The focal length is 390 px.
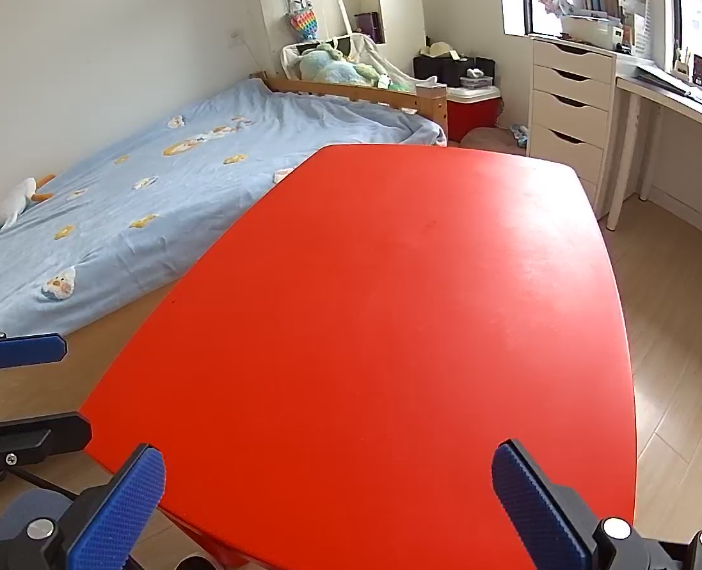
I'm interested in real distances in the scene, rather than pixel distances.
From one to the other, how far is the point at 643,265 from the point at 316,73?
1469 millimetres

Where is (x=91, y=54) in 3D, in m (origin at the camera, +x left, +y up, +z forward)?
(1.067, 1.048, 1.204)

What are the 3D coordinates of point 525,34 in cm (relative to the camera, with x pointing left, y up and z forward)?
(-100.9, 147.0, 176.4)

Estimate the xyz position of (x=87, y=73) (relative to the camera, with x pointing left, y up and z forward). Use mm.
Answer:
(1092, 965, 1234)

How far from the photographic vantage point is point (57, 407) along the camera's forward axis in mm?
651

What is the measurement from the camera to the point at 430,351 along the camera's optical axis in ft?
1.144

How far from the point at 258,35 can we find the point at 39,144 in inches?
42.97

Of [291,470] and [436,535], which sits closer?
[436,535]

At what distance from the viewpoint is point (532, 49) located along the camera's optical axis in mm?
1173

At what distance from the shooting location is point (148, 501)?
0.087 metres

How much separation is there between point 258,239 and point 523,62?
1.991 m

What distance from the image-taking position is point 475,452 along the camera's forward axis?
266 mm

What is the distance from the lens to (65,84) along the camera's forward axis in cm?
119.0

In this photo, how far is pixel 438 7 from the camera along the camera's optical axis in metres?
1.894

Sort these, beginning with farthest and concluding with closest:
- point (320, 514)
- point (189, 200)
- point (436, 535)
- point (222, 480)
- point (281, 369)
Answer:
1. point (189, 200)
2. point (281, 369)
3. point (222, 480)
4. point (320, 514)
5. point (436, 535)

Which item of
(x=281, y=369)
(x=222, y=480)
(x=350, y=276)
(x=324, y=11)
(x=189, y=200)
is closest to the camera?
(x=222, y=480)

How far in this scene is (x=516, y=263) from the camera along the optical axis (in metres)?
0.435

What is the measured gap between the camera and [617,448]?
0.243 metres

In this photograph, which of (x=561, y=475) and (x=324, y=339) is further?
(x=324, y=339)

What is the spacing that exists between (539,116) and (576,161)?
0.224 metres

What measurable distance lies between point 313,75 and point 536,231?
1364 millimetres

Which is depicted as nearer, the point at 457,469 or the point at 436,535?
the point at 436,535

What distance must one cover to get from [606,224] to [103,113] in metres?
2.150
